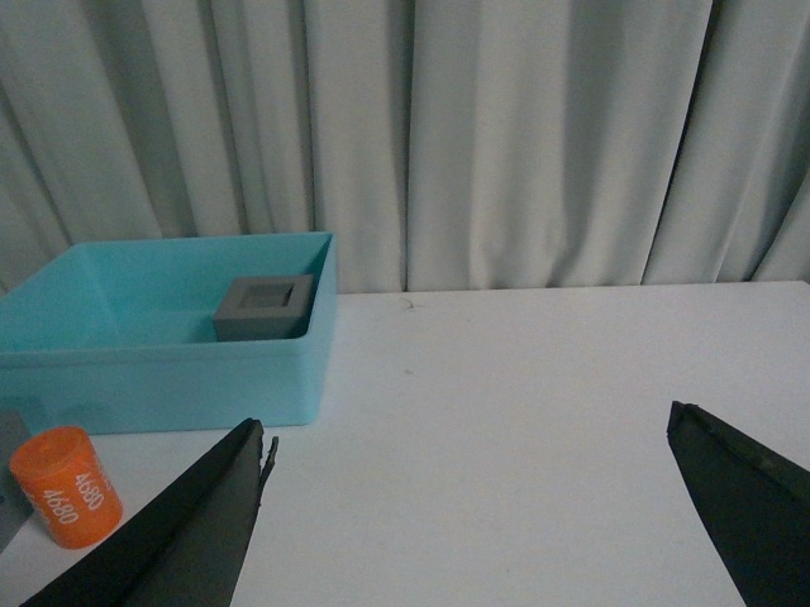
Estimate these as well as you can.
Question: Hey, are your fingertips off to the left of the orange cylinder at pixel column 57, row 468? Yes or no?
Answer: no

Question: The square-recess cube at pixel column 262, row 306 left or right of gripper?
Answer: left

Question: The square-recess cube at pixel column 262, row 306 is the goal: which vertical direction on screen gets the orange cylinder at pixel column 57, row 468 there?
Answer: up

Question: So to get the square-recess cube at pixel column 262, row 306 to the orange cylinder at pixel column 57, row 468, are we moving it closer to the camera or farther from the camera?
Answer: closer

